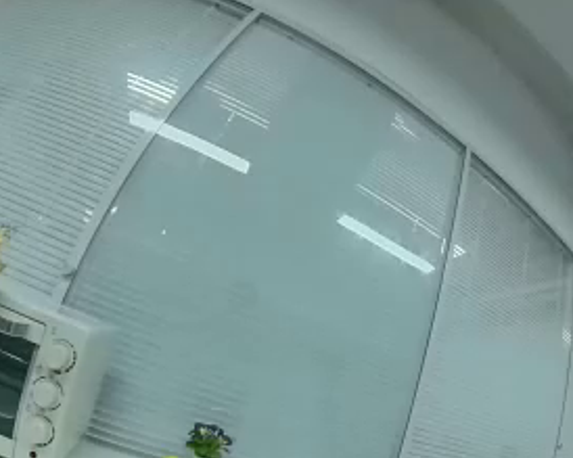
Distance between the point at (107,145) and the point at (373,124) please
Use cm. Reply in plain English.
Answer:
The 3D distance between the point at (107,145) and the point at (373,124) comes to 92.1 cm.
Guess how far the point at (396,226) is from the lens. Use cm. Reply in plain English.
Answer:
The point at (396,226) has a depth from the camera of 111.0 cm.
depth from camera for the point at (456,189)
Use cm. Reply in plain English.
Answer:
Relative to the camera, the point at (456,189) sits at a depth of 128.7 cm.
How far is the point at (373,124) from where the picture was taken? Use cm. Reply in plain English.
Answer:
The z-distance from the camera to the point at (373,124) is 126.4 cm.
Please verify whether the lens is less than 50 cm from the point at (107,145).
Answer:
no
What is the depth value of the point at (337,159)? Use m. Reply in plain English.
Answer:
Seen from the camera, the point at (337,159) lies at a depth of 1.139 m.
